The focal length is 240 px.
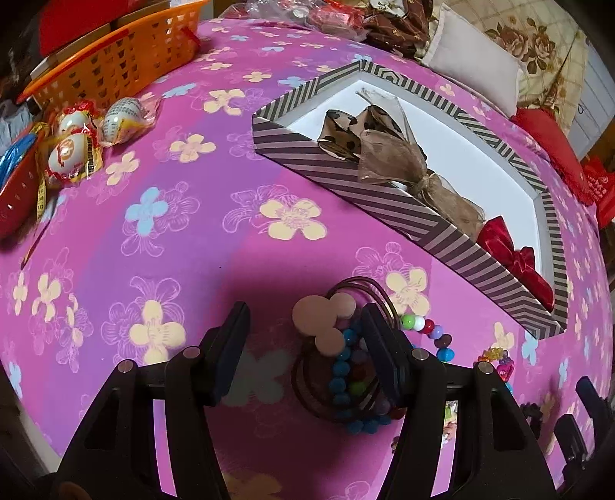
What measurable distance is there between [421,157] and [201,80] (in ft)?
0.991

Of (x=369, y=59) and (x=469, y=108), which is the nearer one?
(x=469, y=108)

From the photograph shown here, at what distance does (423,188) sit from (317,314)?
102 millimetres

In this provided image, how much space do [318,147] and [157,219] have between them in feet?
0.398

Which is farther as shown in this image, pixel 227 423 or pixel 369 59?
pixel 369 59

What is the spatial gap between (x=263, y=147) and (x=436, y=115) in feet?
0.821

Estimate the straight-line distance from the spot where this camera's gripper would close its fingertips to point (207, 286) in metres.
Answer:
0.058

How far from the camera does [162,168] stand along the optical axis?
165mm

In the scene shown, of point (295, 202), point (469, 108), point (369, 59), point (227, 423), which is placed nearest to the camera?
point (227, 423)

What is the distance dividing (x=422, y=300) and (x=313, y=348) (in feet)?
0.260

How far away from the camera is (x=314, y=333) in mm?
118

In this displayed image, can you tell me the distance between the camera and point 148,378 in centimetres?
6.4

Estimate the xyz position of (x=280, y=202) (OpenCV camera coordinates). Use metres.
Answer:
(-0.017, -0.034, 0.162)

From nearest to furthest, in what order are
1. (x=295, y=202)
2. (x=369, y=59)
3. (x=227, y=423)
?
(x=227, y=423), (x=295, y=202), (x=369, y=59)

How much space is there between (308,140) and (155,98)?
247 mm

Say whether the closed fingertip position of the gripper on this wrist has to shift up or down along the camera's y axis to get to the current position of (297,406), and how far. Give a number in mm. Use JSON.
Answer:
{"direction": "down", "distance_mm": 48}

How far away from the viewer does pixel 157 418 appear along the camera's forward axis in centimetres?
9.1

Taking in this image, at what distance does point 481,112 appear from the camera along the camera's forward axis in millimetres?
325

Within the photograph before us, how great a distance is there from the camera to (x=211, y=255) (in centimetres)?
13.9

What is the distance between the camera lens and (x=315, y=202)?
0.543 ft

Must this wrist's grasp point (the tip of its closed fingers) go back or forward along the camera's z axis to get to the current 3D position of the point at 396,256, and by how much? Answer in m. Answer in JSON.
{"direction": "forward", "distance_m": 0.024}

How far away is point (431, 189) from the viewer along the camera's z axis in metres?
0.133

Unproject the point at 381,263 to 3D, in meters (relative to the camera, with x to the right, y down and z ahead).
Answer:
(0.051, 0.008, 0.151)

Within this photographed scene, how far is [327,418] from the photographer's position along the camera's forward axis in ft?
0.342

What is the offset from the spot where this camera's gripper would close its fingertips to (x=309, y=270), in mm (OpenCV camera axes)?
(4, -24, 12)

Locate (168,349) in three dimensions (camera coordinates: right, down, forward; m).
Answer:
(-0.077, 0.056, 0.111)

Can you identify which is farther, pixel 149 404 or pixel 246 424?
pixel 246 424
